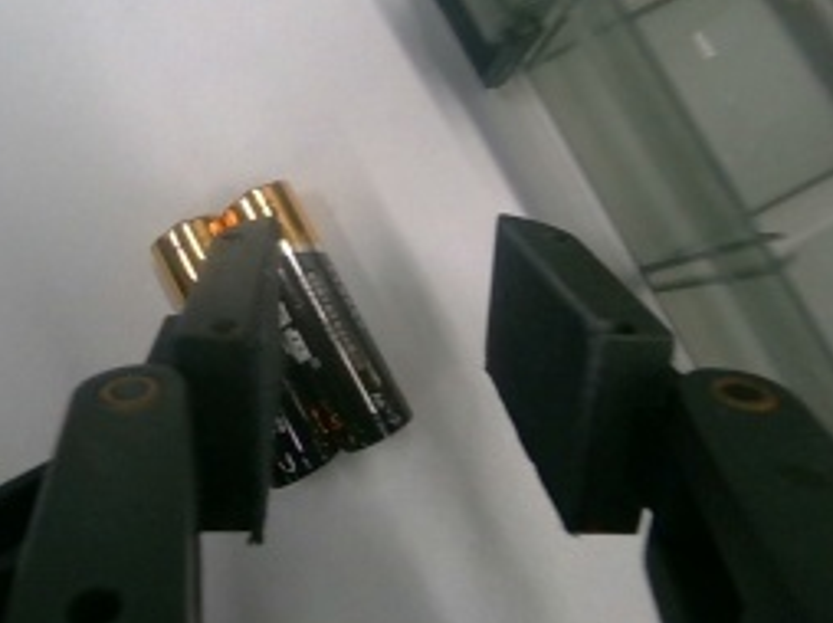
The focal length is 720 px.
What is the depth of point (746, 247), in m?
0.098
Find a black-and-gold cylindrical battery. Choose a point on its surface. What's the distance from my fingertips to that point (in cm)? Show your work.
Where the fingertips would meet: pixel (376, 286), depth ≈ 11.2 cm
Black-and-gold cylindrical battery: pixel (329, 342), depth ≈ 12.2 cm
Ahead = object depth - fingertip depth = 12.2 - 11.2 = 1.0 cm
Right of the fingertips ≈ -0.7 cm
Down from the fingertips ≈ 1.0 cm
Total distance = √(ahead² + right² + down²) = √(1.0² + (-0.7)² + 1.0²) = 1.6 cm
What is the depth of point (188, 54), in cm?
14.5
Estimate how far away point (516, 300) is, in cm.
9.1
